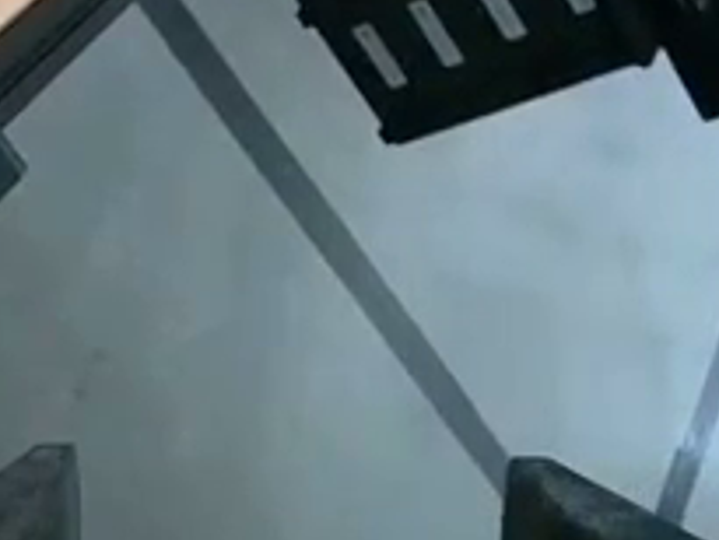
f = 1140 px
Is the spot at pixel x=692, y=40 less than 0.5 metres away from where the picture was taken? -> Nope.
What distance is the spot at pixel x=664, y=254 from the camera at? Answer in a sentence. -> The photo places the spot at pixel x=664, y=254 at a depth of 2.50 metres.
The spot at pixel x=597, y=194 vs the spot at pixel x=96, y=271, which is nearer the lens? Answer in a sentence. -> From the camera's viewpoint, the closer of the spot at pixel x=597, y=194 and the spot at pixel x=96, y=271 is the spot at pixel x=96, y=271.
